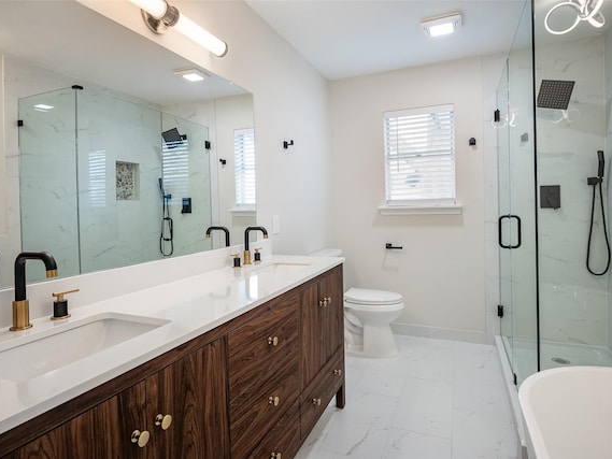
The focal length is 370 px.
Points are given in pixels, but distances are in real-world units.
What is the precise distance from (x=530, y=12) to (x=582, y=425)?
193cm

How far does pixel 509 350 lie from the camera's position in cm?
268

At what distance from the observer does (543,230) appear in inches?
76.6

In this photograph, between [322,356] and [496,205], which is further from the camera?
[496,205]

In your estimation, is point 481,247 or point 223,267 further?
point 481,247

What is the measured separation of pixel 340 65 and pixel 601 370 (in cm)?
280

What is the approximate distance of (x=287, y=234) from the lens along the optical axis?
2.67 m

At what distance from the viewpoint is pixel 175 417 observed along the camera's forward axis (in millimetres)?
912

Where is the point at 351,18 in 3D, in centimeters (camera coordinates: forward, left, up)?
(241, -30, 138)

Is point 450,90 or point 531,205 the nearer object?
point 531,205

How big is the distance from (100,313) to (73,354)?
0.13 metres

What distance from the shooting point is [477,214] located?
3.13m

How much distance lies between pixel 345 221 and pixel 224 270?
189 centimetres

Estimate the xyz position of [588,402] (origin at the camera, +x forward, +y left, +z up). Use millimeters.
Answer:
(1213, -931, -570)

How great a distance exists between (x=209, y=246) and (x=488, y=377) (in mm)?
2121

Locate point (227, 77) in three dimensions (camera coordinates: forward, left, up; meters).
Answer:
(2.01, 0.43, 0.83)

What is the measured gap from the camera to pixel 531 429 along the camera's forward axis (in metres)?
0.91

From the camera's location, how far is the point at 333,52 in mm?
2908

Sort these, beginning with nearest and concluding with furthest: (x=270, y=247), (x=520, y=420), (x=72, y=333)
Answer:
(x=72, y=333) < (x=520, y=420) < (x=270, y=247)

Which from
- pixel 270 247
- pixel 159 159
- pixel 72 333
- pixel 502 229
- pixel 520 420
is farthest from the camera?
pixel 502 229

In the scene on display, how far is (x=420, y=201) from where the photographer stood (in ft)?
10.8

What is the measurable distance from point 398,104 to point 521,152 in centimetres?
136

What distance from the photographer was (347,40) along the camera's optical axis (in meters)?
2.70
